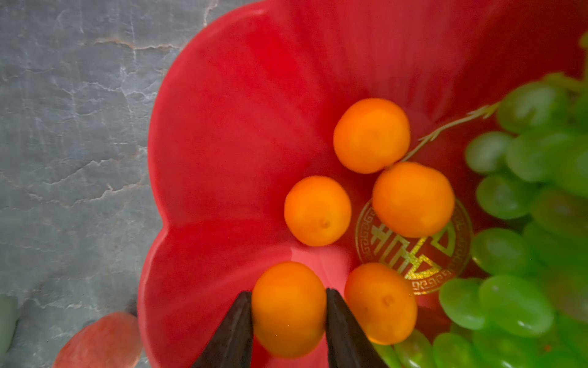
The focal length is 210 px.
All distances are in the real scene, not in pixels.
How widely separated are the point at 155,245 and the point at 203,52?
0.241 ft

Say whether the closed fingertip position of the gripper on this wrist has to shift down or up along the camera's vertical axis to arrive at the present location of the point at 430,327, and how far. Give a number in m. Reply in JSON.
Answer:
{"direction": "down", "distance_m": 0.024}

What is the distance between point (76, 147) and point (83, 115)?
0.02m

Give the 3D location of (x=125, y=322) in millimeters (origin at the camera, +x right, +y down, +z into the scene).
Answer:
(-108, 87, 137)

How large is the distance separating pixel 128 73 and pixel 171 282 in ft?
0.43

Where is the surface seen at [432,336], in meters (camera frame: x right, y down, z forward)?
(0.078, 0.077, 0.110)

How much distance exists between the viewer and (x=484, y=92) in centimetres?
9.7

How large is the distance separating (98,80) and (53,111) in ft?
0.14

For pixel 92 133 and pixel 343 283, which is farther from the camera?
pixel 92 133

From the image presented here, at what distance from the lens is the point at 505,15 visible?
80 millimetres

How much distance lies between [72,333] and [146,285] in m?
0.15

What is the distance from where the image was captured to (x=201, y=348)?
97 mm

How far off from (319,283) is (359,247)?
4.3 centimetres

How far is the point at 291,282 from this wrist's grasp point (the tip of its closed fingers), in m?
0.02

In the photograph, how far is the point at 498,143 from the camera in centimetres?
8.6

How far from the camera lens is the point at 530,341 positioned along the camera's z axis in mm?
81

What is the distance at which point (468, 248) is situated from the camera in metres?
0.11

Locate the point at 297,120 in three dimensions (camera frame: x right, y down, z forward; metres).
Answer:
(0.005, -0.029, 0.103)

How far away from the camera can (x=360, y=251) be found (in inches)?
4.67

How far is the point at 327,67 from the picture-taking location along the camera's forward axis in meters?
0.09

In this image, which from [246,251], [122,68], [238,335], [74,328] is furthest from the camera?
[74,328]

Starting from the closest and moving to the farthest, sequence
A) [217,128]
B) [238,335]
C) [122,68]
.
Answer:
[238,335], [217,128], [122,68]

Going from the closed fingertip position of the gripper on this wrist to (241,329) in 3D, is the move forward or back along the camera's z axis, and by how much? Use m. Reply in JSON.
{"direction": "back", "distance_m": 0.022}

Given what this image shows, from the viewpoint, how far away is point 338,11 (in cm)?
7.9

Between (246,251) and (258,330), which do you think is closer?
(258,330)

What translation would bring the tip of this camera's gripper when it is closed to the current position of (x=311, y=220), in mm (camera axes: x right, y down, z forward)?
(12, -34, 1)
